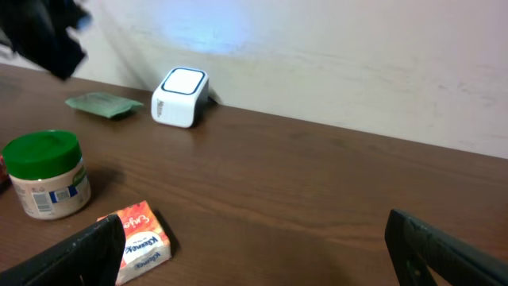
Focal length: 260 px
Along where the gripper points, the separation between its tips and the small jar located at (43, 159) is 14.7 centimetres.
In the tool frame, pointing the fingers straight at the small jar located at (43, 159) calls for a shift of 20.6 centimetres left and 4.8 centimetres down.
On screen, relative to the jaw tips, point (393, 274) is lower.
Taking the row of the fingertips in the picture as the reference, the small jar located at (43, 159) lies above it.
